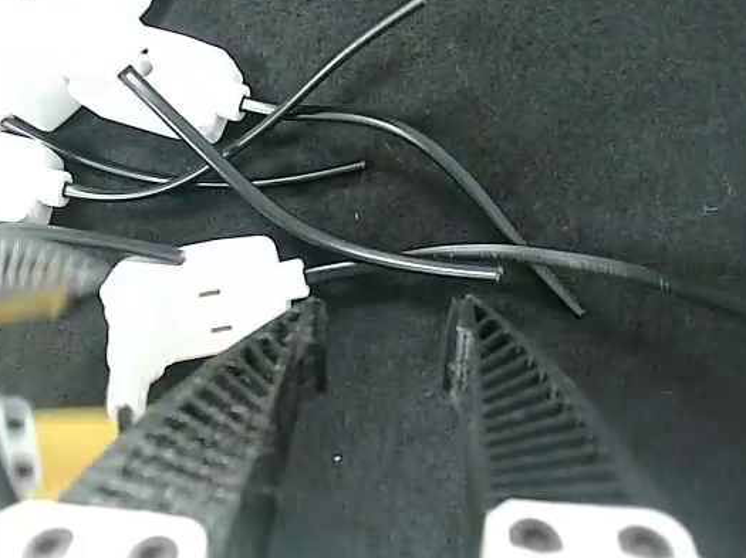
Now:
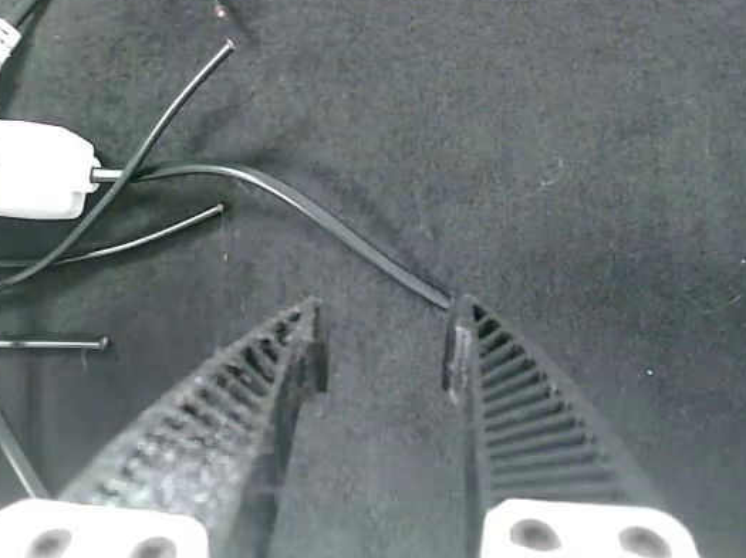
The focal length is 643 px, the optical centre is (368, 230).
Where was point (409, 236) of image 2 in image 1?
[553, 233]
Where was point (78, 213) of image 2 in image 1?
[217, 139]
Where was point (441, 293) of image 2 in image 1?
[575, 296]
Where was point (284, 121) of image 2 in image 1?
[446, 89]
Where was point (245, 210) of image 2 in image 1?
[385, 173]
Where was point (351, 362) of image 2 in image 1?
hidden
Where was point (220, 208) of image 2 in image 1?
[362, 165]
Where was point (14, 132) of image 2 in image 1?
[170, 43]
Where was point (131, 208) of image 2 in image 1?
[270, 146]
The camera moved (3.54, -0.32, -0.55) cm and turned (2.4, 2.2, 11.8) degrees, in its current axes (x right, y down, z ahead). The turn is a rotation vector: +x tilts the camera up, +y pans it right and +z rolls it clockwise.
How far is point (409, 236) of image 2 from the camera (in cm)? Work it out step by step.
In image 1: (553, 233)
Lens distortion: small
Corrected for the turn = (553, 233) rotated by (-2.4, -2.2, -11.8) degrees = (526, 225)
Disparity in x = 526 - 409 = 117 px
Pixels from centre = 526 - 368 = 158 px
Depth = (focal length × move right - pixels from centre × move ahead) / disparity = (643 × 3.54 - 158 × (-0.55)) / 117 = (2276.22 - (-86.9)) / 117 = 2363.12 / 117 = 20.2 cm
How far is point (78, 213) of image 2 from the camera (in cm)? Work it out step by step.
In image 1: (217, 139)
Lens distortion: small
Corrected for the turn = (217, 139) rotated by (-2.4, -2.2, -11.8) degrees = (179, 201)
Disparity in x = 179 - 78 = 101 px
Pixels from centre = 179 - 368 = -189 px
Depth = (focal length × move right - pixels from centre × move ahead) / disparity = (643 × 3.54 - (-189) × (-0.55)) / 101 = (2276.22 - 103.95) / 101 = 2172.27 / 101 = 21.5 cm
